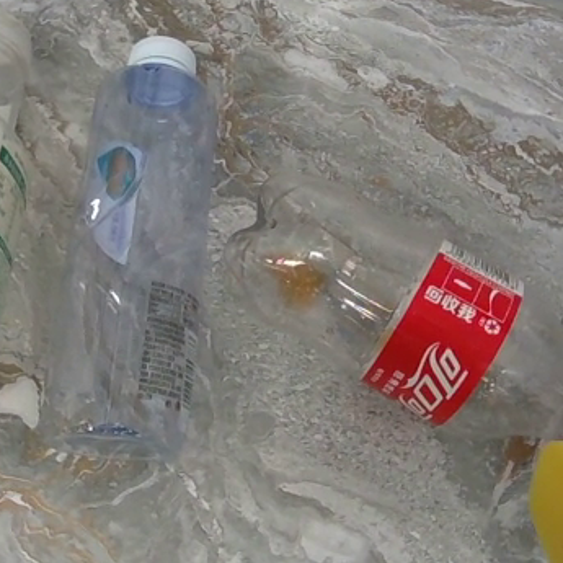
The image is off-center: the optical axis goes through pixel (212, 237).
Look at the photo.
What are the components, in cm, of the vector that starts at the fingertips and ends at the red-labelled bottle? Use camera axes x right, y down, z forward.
(7.4, -0.4, 11.2)
